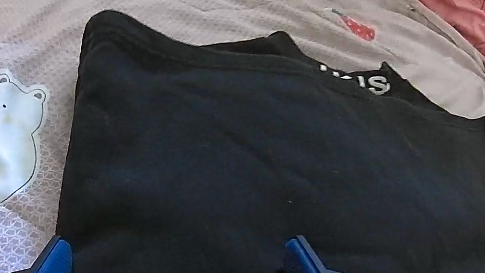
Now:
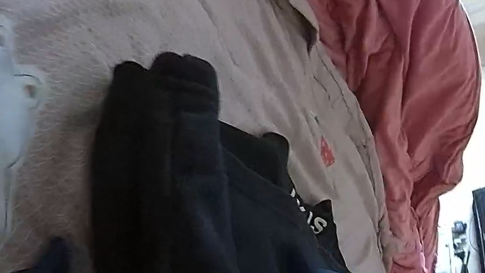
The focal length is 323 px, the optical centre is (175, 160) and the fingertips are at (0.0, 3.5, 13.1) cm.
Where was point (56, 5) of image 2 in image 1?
[34, 50]
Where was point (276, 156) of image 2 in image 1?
[273, 47]
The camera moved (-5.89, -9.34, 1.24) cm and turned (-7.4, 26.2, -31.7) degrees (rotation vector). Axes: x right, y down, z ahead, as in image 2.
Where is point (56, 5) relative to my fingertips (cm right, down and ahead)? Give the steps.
Same point in image 1: (34, 50)
Lens distortion: too large to triangulate
Estimated depth: about 12.6 cm
Right of the camera: about -5.4 cm
Down from the camera: about -6.9 cm
Offset = (right, down, depth) - fingertips = (-5.4, -6.9, 12.6) - (0.0, 3.5, 13.1) = (-5.4, -10.4, -0.5) cm
Between the fingers? no
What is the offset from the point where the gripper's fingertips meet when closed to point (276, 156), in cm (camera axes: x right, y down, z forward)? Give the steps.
Same point in image 1: (273, 47)
Lens distortion: noticeable, but triangulation still works here
Without the rotation = (273, 47) rotated by (7.4, -26.2, 31.7) degrees = (185, 38)
Parallax in y = 38 - 156 = -118 px
Pixels from centre = 38 - 160 = -122 px
Depth = (focal length * move down - pixels from centre * move ahead) / parallax = (323 * (-9.34) - (-122) * 1.24) / (-118) = (-3016.82 - (-151.28)) / (-118) = -2865.54 / (-118) = 24.3 cm
Right of the camera: about 7.8 cm
Down from the camera: about -0.3 cm
Offset = (right, down, depth) - fingertips = (7.8, -0.3, 24.3) - (0.0, 3.5, 13.1) = (7.8, -3.8, 11.2) cm
Between the fingers? no
